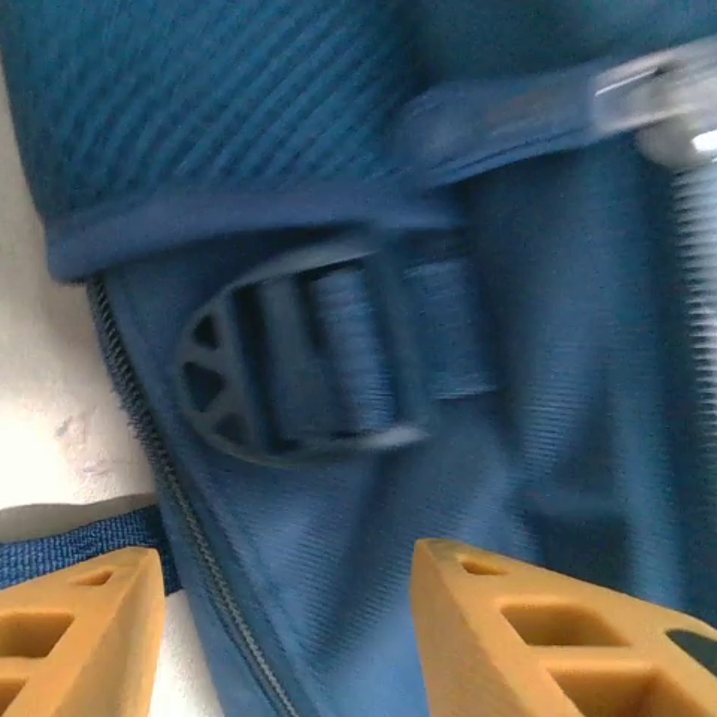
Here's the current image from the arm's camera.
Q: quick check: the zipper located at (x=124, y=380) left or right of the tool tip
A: left
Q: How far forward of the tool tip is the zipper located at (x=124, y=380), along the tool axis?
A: 2.8 cm
